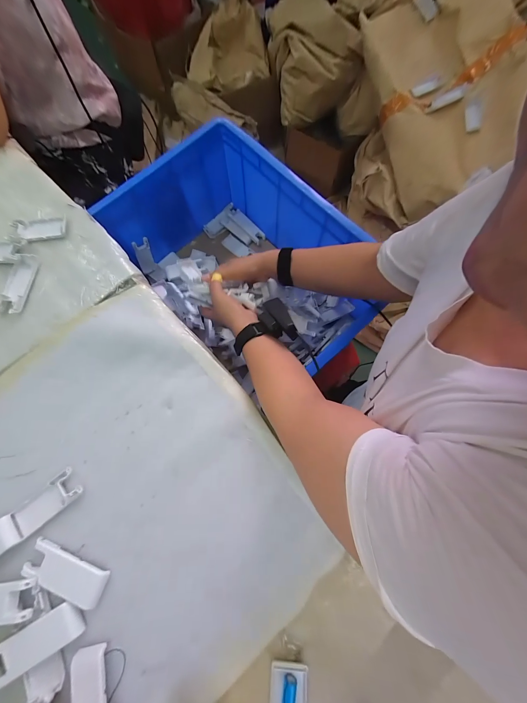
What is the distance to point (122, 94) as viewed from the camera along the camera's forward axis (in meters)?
0.684

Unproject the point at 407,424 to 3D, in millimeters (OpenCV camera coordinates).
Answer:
(111, 58, 214)

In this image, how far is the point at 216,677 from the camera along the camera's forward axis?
0.935 feet

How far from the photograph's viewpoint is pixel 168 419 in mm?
365

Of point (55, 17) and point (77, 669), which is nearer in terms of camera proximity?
point (77, 669)

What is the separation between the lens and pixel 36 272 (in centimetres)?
42.4

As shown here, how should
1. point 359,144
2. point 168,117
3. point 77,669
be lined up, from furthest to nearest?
1. point 168,117
2. point 359,144
3. point 77,669

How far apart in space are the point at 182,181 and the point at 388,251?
481 mm

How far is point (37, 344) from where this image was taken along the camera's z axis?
0.390 meters

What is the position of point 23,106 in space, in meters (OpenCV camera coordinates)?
(-0.482, -0.488, 0.535)

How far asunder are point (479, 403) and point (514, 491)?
0.180 ft

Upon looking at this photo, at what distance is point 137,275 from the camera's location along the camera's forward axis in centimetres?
43.4

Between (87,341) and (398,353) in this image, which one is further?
(87,341)

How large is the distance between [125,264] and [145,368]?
185 millimetres

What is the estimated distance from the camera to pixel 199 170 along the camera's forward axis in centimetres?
60.1

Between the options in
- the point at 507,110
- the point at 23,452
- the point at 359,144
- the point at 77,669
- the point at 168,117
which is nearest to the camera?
the point at 77,669

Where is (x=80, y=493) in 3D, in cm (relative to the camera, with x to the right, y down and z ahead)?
(-23.8, 18.5, 33.3)

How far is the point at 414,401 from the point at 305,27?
4.233 ft

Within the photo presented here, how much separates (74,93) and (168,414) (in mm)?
708

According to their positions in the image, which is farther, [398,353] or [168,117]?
[168,117]

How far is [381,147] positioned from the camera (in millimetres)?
1051

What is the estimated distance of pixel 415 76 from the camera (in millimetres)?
877

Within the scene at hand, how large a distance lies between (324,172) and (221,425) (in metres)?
1.153
